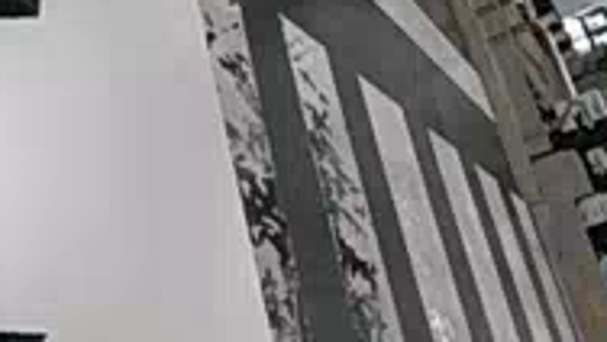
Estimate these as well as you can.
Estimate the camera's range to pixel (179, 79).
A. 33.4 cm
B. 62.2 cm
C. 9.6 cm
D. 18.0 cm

B.

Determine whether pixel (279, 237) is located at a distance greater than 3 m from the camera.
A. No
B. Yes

A.

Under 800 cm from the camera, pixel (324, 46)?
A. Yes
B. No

A.

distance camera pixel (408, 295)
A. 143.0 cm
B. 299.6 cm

B.

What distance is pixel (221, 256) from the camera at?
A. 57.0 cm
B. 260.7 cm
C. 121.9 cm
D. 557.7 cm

A.

